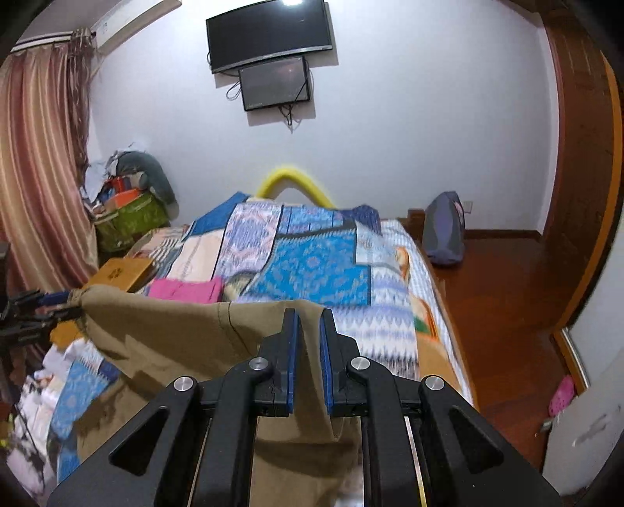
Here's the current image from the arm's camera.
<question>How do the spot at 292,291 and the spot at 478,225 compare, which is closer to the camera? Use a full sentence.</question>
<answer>When the spot at 292,291 and the spot at 478,225 are compared by distance to the camera, the closer is the spot at 292,291.</answer>
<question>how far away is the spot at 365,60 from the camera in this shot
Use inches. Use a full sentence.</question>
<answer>The distance from the camera to the spot at 365,60 is 38.9 inches.</answer>
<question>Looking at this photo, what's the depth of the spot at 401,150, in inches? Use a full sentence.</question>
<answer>From the viewpoint of this photo, the spot at 401,150 is 49.8 inches away.</answer>
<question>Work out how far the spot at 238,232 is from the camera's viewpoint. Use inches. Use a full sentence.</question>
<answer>The spot at 238,232 has a depth from the camera of 27.8 inches.</answer>
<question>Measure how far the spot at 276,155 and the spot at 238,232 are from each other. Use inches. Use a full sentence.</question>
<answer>The vector from the spot at 276,155 to the spot at 238,232 has a length of 34.8 inches.</answer>
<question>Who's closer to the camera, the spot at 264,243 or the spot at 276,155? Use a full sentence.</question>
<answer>Between the spot at 276,155 and the spot at 264,243, the nearer to the camera turns out to be the spot at 264,243.</answer>
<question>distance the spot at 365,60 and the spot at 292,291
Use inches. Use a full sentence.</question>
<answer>The estimated distance from the spot at 292,291 to the spot at 365,60 is 52.8 inches.</answer>
